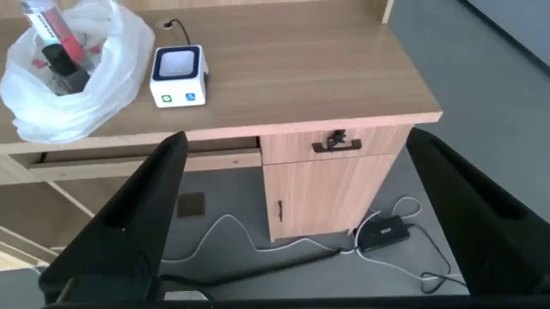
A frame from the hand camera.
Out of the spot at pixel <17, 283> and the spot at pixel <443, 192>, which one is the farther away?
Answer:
The spot at pixel <17, 283>.
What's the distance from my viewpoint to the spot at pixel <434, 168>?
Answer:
10.2 centimeters.
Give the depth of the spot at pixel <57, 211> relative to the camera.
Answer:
89.3 centimeters.
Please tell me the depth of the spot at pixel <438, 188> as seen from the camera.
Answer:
9.9 centimeters.
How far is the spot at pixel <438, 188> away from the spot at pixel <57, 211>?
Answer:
110.8 centimeters.
